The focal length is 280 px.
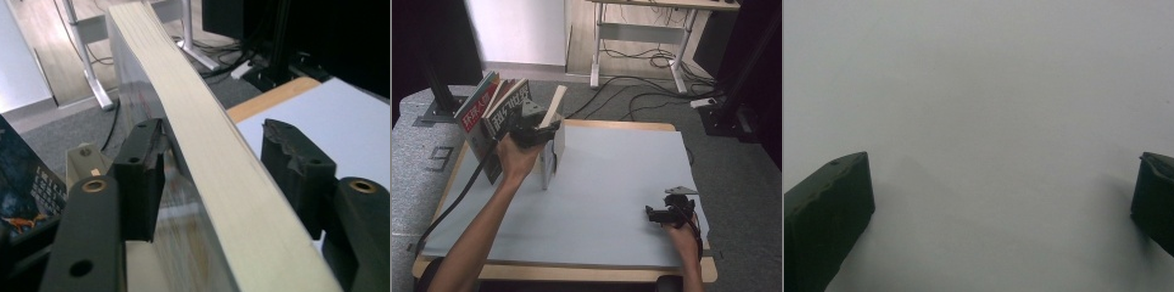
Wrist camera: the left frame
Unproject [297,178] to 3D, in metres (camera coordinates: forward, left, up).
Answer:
(0.078, -0.029, -0.009)

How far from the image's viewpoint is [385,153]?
16.32 inches

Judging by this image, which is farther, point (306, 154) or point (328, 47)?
point (328, 47)

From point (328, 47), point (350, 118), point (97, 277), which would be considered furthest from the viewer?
point (328, 47)

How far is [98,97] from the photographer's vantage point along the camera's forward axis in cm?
167.8

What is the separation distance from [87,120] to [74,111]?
5.54 inches

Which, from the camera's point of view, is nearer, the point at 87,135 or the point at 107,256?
the point at 107,256

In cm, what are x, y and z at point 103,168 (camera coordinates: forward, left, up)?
(25.7, 8.5, -2.1)

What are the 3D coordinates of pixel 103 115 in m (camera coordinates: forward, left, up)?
(1.598, 0.530, 0.174)

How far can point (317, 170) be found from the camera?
0.07 metres

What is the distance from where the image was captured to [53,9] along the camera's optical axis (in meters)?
2.94

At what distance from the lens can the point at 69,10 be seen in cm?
150.7

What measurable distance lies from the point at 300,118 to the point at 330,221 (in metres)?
0.44

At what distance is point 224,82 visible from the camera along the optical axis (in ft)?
5.89

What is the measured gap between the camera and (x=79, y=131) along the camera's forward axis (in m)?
1.51

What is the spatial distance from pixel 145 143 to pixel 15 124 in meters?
1.79

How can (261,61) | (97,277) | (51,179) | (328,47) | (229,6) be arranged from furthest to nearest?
(261,61)
(229,6)
(328,47)
(51,179)
(97,277)

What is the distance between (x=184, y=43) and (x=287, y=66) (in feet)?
2.72

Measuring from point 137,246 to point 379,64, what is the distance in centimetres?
134.3

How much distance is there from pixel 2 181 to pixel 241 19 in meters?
1.79

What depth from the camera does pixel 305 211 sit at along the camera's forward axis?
0.254 ft

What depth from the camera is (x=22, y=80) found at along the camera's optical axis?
58.70 inches

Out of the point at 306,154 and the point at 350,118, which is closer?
the point at 306,154
